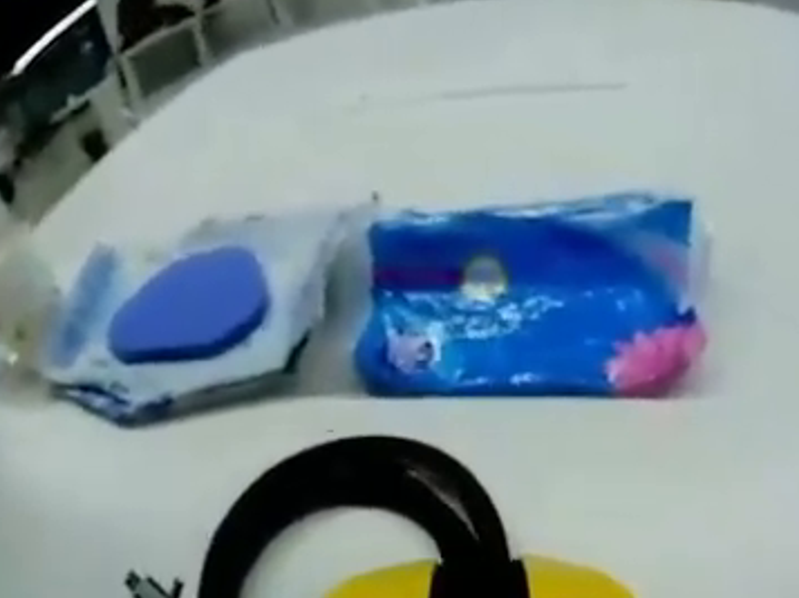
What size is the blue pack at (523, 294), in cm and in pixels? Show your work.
Real size ≈ 12.4 cm
Opposite edges: (372, 294), (692, 294)
Size in pixels = 692 - 372 = 320 px
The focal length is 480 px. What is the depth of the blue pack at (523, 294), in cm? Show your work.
Distance = focal length · real size / size in pixels = 480 · 12.4 / 320 = 18.6 cm
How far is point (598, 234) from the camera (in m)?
0.178
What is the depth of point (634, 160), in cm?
25.7
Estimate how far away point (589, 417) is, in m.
0.155
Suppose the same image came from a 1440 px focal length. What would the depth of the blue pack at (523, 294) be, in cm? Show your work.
Distance = focal length · real size / size in pixels = 1440 · 12.4 / 320 = 55.8 cm
